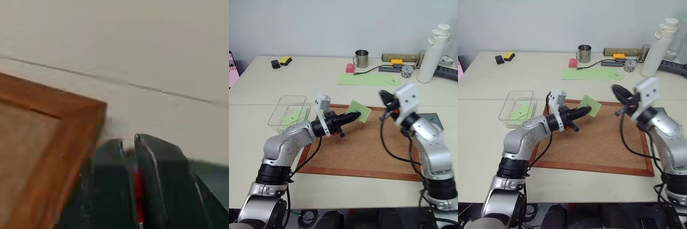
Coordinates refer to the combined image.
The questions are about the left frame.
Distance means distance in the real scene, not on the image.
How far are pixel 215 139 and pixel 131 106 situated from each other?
0.05 meters

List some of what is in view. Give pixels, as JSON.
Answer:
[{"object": "red pushpin", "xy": [137, 195]}]

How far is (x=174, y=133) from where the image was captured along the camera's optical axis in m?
0.23

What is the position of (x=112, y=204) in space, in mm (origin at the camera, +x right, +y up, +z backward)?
(0, -16, -72)

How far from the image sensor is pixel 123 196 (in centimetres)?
7.3

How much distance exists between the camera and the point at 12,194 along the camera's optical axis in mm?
173

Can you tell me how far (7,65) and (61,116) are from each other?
0.06 metres

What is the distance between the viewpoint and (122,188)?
0.246ft

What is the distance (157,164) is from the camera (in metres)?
0.08

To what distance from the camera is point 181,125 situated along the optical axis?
238 millimetres

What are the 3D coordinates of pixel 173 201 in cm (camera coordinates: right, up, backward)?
(1.0, -1.5, -7.2)

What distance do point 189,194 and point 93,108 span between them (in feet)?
0.48

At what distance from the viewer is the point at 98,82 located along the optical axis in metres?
0.25

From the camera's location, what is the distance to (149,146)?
0.09m
